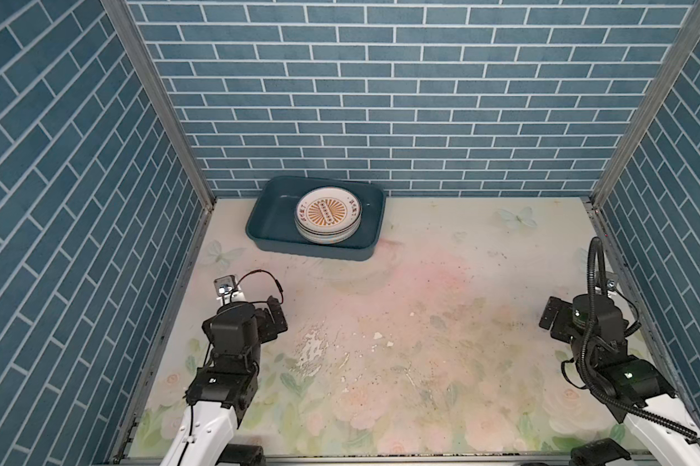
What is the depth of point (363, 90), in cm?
101.3
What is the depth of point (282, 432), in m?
0.824
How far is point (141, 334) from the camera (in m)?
0.955
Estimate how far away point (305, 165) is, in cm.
120.4
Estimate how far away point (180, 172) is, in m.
1.152
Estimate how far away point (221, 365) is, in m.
0.627
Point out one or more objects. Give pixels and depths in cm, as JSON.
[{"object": "orange sunburst plate", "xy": [326, 215], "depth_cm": 113.0}, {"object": "teal plastic bin", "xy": [273, 231], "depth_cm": 116.3}]
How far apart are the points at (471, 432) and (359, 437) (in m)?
0.225
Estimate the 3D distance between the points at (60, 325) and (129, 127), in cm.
45.2
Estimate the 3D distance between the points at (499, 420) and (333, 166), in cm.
79.0
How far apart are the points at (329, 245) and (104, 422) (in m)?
0.604
